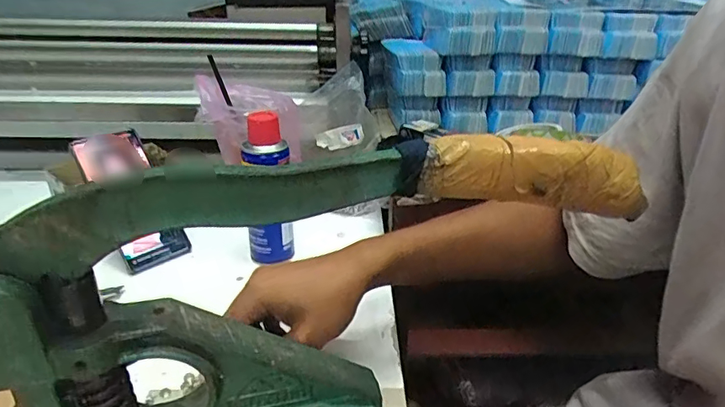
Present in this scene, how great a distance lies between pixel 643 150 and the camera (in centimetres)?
34.7

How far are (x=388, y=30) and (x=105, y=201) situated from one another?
0.685 meters

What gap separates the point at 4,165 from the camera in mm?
848

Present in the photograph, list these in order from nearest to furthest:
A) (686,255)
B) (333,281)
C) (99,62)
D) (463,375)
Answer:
1. (686,255)
2. (333,281)
3. (99,62)
4. (463,375)

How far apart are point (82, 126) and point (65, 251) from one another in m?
0.649

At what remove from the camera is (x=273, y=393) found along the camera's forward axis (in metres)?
0.285

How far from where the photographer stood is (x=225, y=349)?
9.89 inches

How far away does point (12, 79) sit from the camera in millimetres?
869

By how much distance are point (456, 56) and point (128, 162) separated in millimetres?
450

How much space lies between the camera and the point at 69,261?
0.711ft

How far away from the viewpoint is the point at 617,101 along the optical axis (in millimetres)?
751

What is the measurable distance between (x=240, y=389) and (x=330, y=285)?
128 mm

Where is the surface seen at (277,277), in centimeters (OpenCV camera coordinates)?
(-6.6, 5.8, 39.2)

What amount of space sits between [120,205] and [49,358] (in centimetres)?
7.6

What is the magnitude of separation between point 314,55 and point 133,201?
62.3cm

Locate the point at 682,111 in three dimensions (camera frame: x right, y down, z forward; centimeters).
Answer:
(19.6, -5.6, 30.8)

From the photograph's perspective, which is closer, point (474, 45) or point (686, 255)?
point (686, 255)

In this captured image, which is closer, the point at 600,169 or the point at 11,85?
the point at 600,169

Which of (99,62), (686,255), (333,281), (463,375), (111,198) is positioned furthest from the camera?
(463,375)

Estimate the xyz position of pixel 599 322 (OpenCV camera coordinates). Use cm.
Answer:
(48.8, 24.5, 103.9)

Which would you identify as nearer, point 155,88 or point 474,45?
point 474,45

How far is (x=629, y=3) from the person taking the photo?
3.291 feet

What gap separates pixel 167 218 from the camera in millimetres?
222
